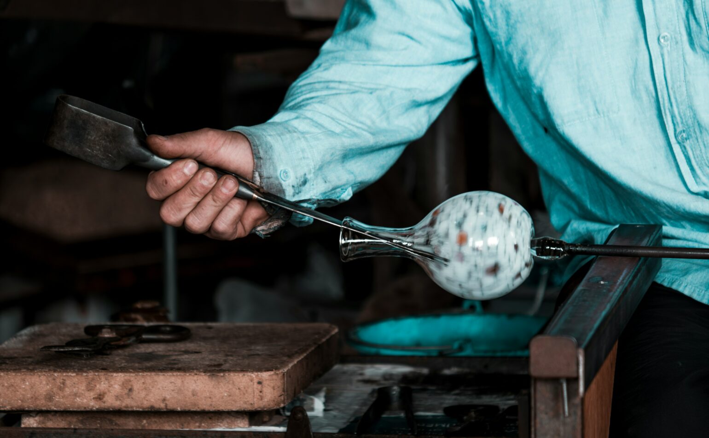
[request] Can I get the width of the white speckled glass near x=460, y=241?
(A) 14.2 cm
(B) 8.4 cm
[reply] B
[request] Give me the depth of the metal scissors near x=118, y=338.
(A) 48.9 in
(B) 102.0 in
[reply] A
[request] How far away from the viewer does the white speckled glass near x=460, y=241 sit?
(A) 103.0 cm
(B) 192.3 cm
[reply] A
